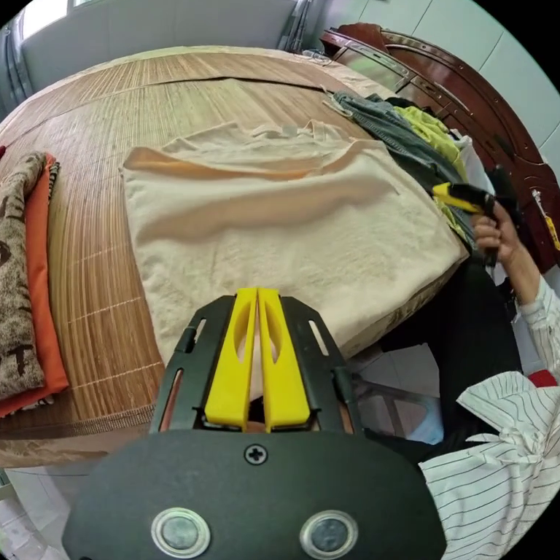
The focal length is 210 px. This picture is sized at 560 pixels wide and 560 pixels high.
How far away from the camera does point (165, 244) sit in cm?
20.0

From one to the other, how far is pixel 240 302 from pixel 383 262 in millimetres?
267

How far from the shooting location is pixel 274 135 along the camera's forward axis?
13.88 inches

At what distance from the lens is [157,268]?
187 millimetres

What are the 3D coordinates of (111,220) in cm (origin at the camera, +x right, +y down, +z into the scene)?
(-21.9, -8.4, 20.9)

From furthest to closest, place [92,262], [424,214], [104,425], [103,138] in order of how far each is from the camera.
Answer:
1. [424,214]
2. [103,138]
3. [92,262]
4. [104,425]

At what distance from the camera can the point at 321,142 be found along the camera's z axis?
392mm

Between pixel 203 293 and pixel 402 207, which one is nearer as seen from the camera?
pixel 203 293

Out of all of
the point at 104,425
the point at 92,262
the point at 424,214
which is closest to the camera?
the point at 104,425

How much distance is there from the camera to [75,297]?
0.528ft

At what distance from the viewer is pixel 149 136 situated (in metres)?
0.289

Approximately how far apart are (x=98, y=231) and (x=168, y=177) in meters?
0.123

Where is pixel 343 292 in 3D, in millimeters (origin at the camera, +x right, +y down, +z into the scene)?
(82, 15, 259)

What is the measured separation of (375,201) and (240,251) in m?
0.290

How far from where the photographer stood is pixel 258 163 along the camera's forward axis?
31.1 centimetres

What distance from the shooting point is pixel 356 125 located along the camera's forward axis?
0.555 m

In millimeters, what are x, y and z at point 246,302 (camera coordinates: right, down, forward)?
(-18, 12, 109)

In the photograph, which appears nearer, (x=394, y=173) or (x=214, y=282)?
(x=214, y=282)

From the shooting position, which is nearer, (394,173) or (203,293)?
(203,293)

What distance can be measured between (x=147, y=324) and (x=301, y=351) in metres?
0.174

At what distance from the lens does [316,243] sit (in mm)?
281

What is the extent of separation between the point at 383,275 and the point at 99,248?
0.387 m

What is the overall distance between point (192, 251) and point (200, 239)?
0.017 meters
